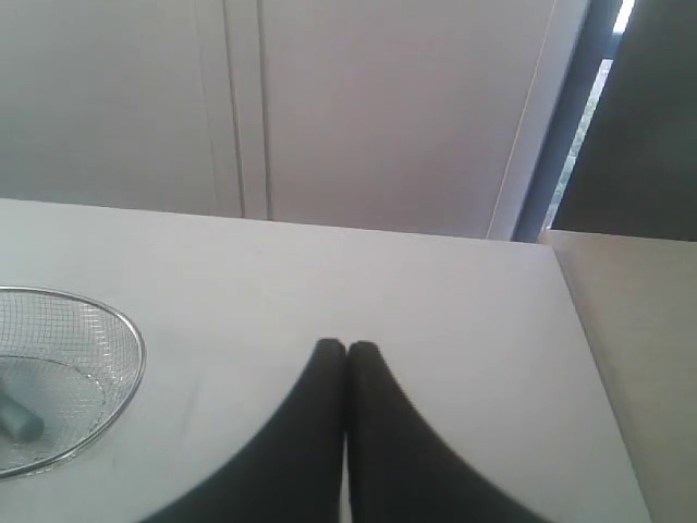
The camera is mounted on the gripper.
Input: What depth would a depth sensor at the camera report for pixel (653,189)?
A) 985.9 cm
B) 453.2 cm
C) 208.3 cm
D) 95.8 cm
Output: D)
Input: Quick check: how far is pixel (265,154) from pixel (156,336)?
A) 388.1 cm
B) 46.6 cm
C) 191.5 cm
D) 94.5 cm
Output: B)
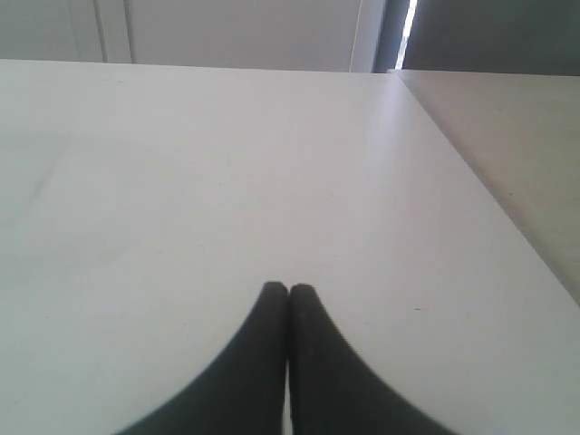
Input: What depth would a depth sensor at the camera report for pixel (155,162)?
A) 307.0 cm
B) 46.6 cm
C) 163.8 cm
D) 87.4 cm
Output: B)
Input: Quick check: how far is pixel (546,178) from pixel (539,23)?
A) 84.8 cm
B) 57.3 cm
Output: B)
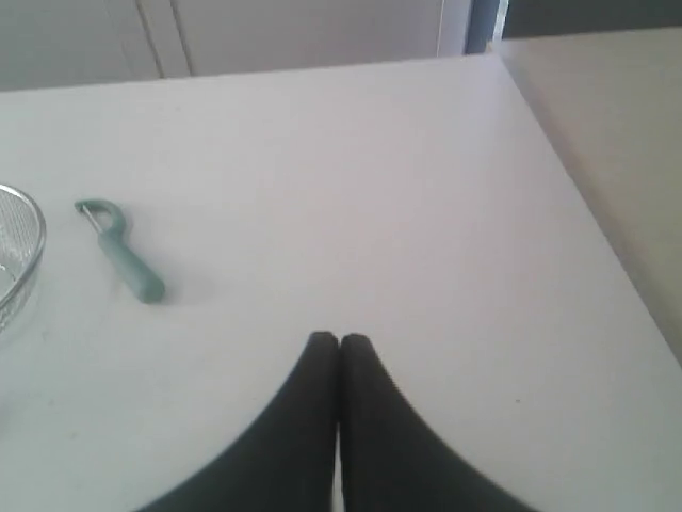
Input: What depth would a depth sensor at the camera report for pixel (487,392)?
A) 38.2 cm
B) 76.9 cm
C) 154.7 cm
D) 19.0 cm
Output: A)
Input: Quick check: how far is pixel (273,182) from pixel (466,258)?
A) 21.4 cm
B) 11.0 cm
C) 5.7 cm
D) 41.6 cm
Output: A)
